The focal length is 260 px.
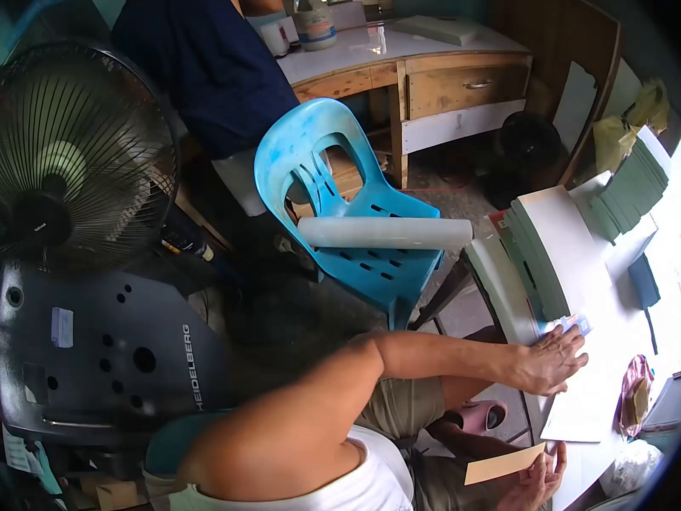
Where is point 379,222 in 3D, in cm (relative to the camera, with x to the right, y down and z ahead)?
(10.4, -8.6, 68.6)

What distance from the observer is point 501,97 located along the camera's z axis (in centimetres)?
94.2

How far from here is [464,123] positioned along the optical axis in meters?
1.045

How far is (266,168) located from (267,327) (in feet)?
2.694

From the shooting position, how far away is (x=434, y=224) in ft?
2.195

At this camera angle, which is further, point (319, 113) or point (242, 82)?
point (319, 113)

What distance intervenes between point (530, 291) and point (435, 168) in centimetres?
117.1

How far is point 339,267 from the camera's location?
2.561ft

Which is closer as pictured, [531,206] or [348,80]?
[531,206]

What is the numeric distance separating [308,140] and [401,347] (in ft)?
1.793

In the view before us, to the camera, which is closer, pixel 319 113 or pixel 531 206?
pixel 531 206

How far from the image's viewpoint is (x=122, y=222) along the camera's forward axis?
15.14 inches

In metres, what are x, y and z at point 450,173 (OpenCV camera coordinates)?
(0.632, -0.458, 1.335)

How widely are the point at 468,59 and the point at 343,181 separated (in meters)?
0.912

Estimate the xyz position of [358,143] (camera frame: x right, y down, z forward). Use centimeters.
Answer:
(5.9, -33.4, 73.6)

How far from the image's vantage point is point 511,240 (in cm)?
39.4

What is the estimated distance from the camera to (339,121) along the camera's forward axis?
666mm

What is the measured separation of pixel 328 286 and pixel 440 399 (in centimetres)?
83.9

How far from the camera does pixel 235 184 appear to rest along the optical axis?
73.6cm

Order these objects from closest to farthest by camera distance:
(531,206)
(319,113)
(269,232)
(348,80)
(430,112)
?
(531,206) → (319,113) → (348,80) → (430,112) → (269,232)

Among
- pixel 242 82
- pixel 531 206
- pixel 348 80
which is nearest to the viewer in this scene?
pixel 531 206

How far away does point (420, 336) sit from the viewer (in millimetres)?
334

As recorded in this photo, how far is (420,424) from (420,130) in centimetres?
108.7
